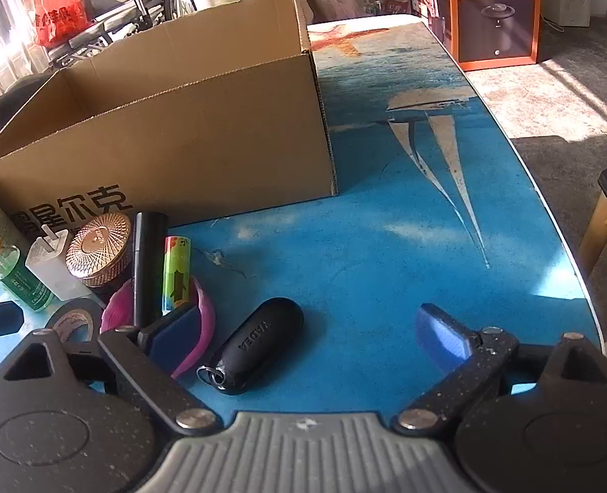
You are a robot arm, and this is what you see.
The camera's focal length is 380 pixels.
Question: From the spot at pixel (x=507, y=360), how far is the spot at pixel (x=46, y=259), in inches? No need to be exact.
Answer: Best guess: 11 in.

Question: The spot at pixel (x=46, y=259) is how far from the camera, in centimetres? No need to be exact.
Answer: About 23 cm from the camera.

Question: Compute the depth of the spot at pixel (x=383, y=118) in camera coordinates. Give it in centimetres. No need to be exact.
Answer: Maybe 34 cm.

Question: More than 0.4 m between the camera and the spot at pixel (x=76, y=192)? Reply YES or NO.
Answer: NO

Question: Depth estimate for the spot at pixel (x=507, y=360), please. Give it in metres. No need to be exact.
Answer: Its depth is about 0.08 m.

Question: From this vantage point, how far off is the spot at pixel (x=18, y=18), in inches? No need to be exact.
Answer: About 50 in from the camera.

